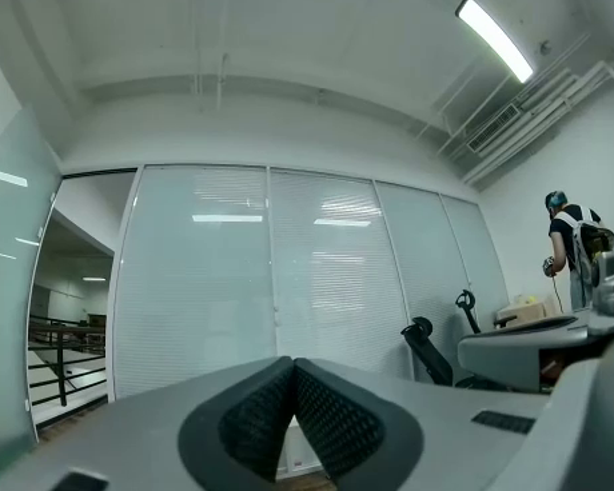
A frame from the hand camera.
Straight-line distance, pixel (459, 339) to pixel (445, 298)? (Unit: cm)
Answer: ~45.8 centimeters
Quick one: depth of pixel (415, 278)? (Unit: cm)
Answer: ~172.6 centimeters
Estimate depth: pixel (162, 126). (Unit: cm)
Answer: ~156.2 centimeters
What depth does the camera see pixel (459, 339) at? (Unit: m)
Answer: ~1.647 meters
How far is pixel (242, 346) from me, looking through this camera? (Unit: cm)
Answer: ~111.2 centimeters
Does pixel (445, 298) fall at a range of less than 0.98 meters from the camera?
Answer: no
